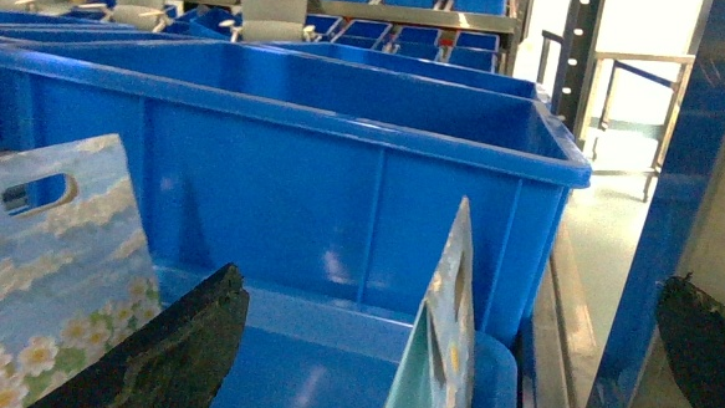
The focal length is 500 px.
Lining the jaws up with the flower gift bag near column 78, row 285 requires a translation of 20.1 cm to the left and 13.1 cm down.
